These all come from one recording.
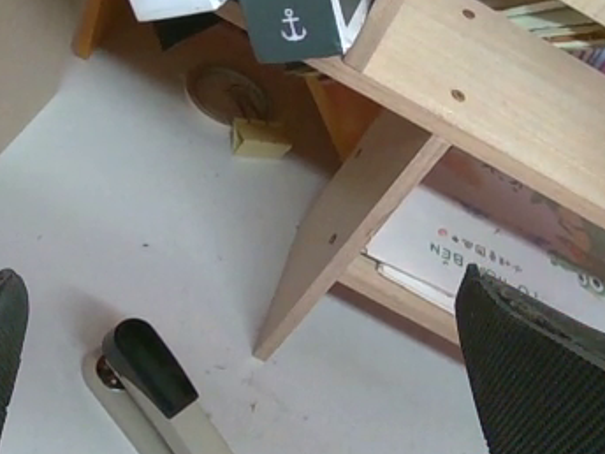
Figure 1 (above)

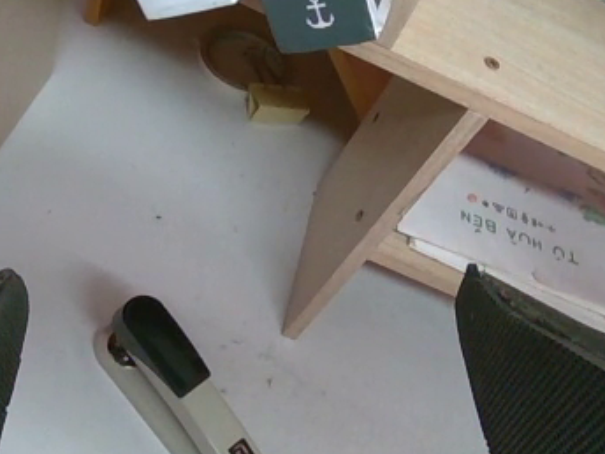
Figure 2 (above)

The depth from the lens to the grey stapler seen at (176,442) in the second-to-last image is 15.9 inches.
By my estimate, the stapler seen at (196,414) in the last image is 15.4 inches from the camera.
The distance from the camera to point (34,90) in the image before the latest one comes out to 20.3 inches.
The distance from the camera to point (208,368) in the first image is 19.2 inches.
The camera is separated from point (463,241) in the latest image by 16.8 inches.
